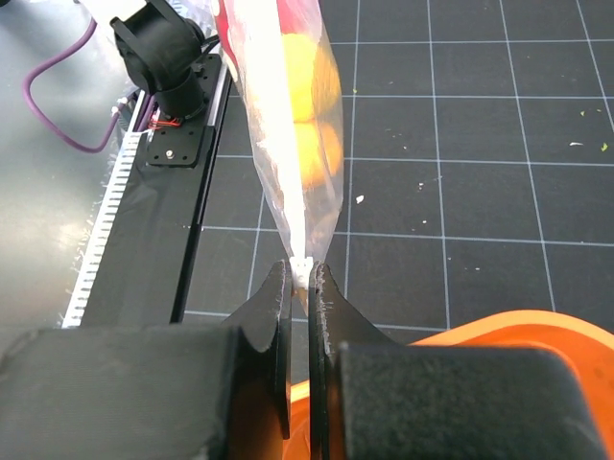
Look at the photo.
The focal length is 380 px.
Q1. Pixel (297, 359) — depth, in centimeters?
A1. About 38.9 centimeters from the camera.

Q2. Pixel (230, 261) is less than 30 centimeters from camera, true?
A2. No

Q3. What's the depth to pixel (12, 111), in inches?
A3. Approximately 22.6 inches.

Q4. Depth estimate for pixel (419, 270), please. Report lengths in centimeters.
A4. Its depth is about 41.5 centimeters.

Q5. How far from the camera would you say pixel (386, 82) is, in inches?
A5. Close to 20.7 inches.

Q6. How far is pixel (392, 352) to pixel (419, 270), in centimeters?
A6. I'd say 39.9 centimeters.

